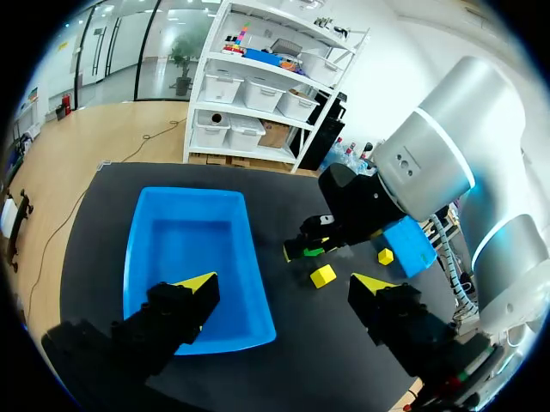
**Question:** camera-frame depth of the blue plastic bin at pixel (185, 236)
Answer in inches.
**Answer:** 10.7 in

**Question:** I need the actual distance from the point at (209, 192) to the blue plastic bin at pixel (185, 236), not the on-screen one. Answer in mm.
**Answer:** 88 mm

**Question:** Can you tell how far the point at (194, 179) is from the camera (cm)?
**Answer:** 36.2 cm

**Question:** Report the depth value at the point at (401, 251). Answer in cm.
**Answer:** 45.1 cm

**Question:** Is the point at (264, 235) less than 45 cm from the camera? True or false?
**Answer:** true

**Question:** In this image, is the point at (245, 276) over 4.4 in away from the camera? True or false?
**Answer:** true

